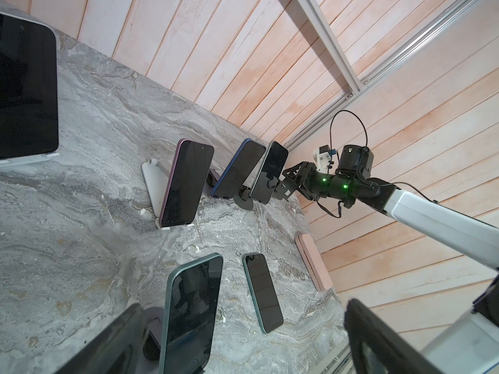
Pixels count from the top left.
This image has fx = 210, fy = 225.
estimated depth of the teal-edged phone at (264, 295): 45.5 cm
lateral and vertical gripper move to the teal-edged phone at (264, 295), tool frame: right 4.7 cm and down 30.1 cm
